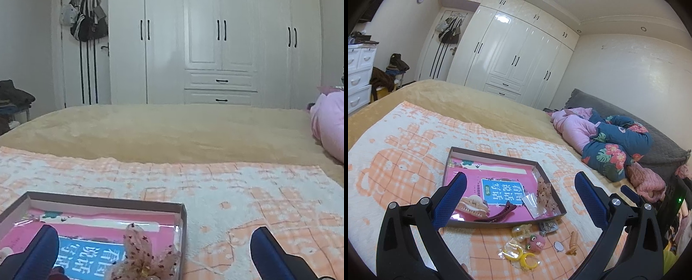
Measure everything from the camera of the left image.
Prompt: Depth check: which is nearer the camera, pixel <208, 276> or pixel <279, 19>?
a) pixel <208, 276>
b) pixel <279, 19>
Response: a

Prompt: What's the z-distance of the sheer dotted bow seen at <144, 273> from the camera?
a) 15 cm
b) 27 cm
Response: b

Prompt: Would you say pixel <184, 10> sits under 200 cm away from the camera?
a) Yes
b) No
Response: b

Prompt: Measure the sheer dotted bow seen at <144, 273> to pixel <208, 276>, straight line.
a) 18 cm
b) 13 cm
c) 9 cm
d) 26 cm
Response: c

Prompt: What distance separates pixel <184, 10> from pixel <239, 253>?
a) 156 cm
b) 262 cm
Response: b

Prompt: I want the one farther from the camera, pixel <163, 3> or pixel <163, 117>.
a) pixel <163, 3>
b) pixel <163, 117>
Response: a

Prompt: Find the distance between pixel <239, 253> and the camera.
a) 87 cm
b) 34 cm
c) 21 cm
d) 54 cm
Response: b

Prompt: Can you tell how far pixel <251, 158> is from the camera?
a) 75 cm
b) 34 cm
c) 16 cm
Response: a

